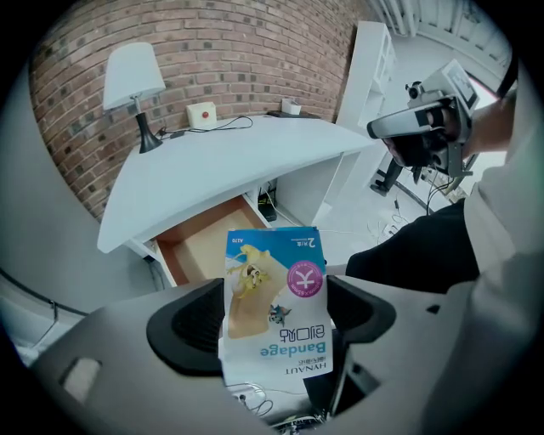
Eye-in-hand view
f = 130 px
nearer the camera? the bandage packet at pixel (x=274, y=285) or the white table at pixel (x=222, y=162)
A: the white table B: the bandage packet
B: the bandage packet
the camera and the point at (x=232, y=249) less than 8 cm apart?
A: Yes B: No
B: No
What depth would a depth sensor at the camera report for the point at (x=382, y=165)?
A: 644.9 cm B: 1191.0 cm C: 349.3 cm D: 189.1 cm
D: 189.1 cm
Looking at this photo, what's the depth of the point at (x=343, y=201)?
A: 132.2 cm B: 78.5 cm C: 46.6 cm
A: 132.2 cm
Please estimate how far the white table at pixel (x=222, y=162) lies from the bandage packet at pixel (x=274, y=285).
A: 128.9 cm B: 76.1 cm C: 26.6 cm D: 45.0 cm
C: 26.6 cm
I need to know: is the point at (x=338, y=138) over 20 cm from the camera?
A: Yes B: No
A: Yes
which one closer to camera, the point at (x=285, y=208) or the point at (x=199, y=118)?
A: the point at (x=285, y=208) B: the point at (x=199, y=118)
B: the point at (x=199, y=118)
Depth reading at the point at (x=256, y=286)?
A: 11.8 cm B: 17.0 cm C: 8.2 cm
C: 8.2 cm
